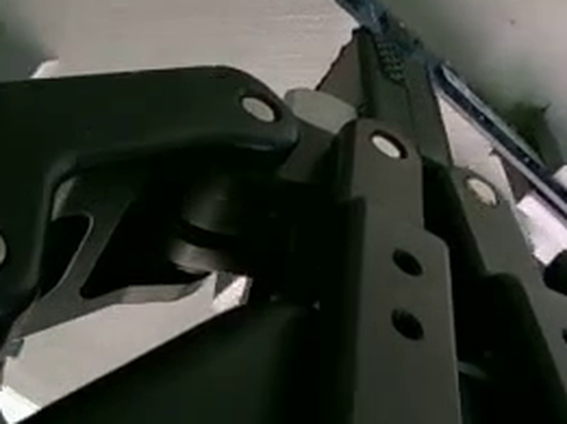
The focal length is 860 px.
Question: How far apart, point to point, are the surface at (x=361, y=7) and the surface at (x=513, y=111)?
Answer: about 5.4 cm

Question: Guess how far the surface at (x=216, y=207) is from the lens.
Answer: about 11.4 cm

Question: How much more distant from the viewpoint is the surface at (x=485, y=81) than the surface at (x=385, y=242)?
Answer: about 10.2 cm

